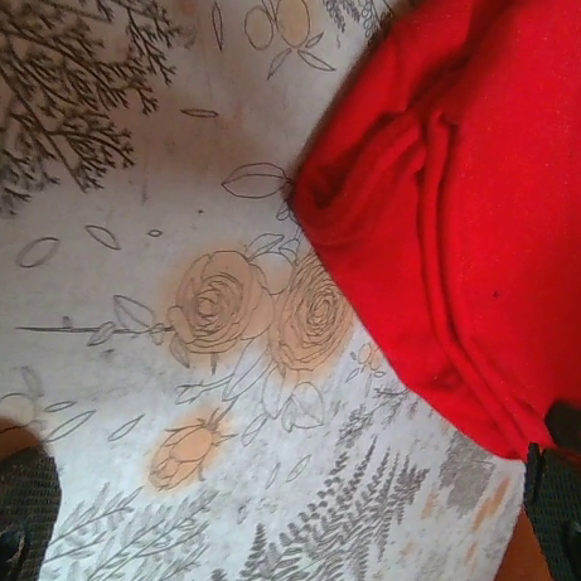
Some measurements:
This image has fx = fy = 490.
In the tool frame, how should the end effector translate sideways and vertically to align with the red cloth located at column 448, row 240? Right by 4.9 centimeters; up by 2.2 centimeters
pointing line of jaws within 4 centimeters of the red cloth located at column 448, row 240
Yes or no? No
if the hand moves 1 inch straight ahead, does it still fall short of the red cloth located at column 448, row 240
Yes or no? Yes
